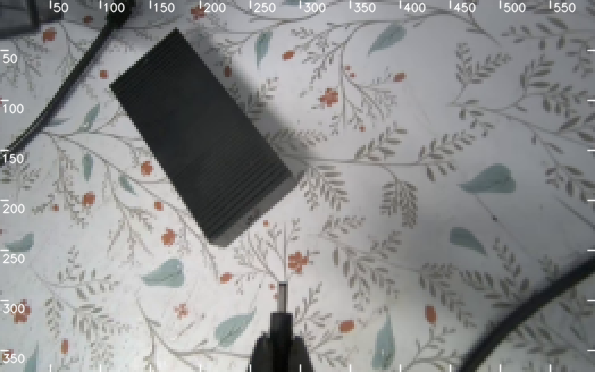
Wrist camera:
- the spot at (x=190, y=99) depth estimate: 18.5cm
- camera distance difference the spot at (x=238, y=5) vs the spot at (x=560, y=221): 6.1cm
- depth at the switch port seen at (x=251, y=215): 17.1cm
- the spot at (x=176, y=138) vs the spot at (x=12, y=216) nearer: The spot at (x=176, y=138)
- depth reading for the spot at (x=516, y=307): 16.1cm
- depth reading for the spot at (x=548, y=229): 17.0cm
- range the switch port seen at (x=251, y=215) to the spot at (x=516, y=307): 16.5cm
